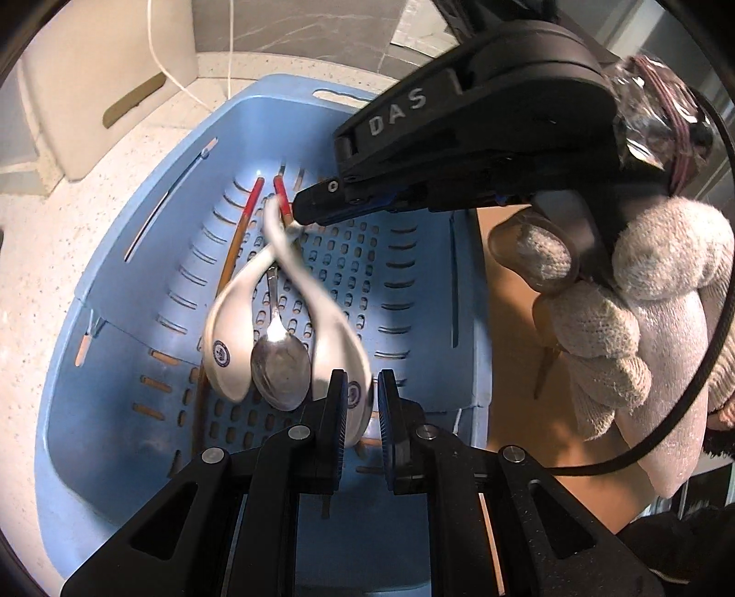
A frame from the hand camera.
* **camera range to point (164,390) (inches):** 5
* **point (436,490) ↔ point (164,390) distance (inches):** 6
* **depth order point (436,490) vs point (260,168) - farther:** point (260,168)
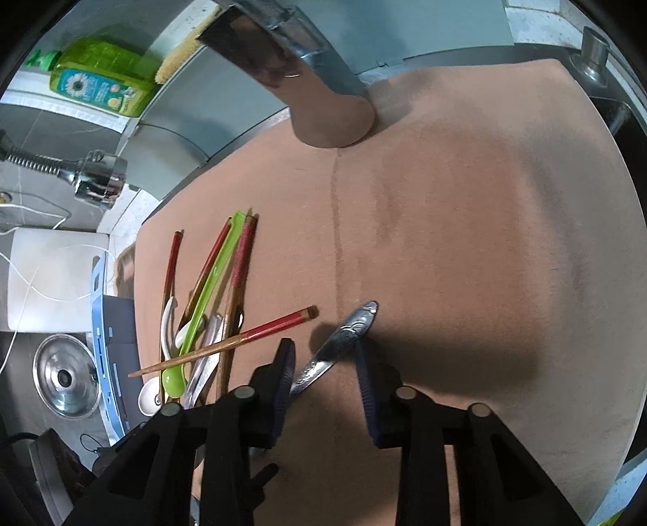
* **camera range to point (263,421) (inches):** 3
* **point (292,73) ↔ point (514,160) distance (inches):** 4
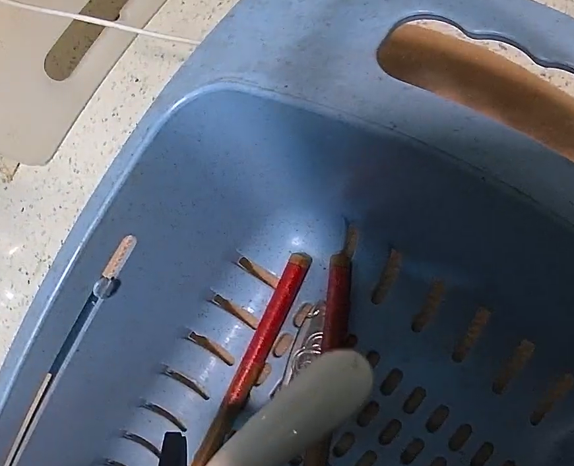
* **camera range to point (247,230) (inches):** 6
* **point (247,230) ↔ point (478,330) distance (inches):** 4
